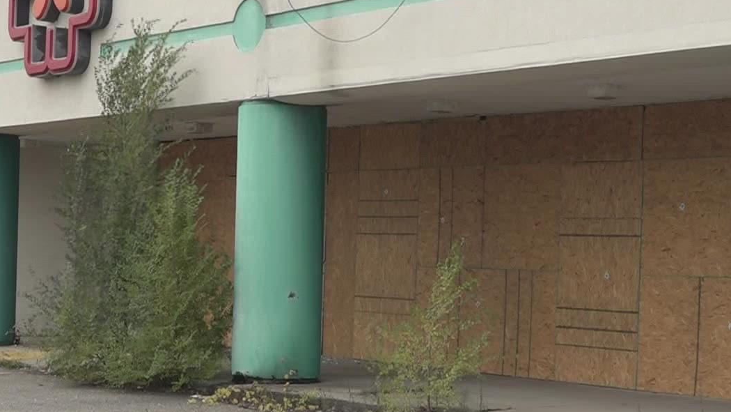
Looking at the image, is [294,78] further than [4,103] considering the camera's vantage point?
No

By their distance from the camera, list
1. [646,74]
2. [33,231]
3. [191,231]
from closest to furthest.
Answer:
[646,74] → [191,231] → [33,231]

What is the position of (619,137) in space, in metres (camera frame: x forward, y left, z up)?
(17.21, -3.10, 0.83)

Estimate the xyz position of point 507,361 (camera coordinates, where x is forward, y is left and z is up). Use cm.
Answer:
(1827, -186, -204)

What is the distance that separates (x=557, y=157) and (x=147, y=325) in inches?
223

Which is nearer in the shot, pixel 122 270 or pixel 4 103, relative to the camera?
pixel 122 270

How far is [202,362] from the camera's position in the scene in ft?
53.0

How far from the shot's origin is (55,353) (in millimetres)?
17158

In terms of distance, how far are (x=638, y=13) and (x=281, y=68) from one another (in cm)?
489

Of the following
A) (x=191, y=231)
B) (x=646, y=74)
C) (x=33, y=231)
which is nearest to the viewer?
(x=646, y=74)

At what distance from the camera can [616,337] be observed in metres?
17.0

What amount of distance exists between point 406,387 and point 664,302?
411cm

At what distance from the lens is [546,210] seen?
18.0m

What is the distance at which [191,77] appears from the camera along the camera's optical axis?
56.9 ft

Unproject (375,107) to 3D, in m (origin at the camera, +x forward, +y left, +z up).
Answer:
(17.73, -0.12, 1.26)

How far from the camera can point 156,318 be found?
52.8 feet

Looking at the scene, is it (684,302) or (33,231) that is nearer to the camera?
(684,302)

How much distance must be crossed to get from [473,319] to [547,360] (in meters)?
1.21

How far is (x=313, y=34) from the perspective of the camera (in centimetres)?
1572

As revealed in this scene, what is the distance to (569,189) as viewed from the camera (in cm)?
1772

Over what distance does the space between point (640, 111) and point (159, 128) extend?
5.90m

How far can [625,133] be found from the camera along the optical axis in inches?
675

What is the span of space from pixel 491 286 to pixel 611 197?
2212 millimetres
